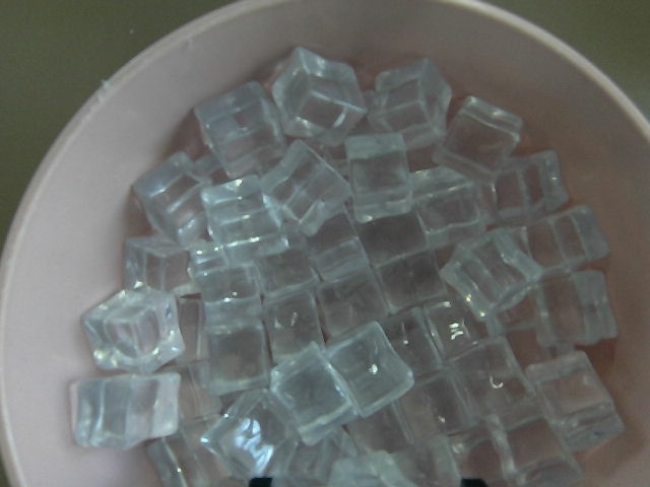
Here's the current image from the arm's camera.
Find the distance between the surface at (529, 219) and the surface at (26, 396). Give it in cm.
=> 16.5 centimeters.
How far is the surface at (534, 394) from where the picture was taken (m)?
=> 0.162 meters.
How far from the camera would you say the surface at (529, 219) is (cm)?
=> 16.5 centimeters.
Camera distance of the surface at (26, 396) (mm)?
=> 126 millimeters.
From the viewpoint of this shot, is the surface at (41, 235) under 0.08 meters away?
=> No.
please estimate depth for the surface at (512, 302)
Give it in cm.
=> 16.6 centimeters.
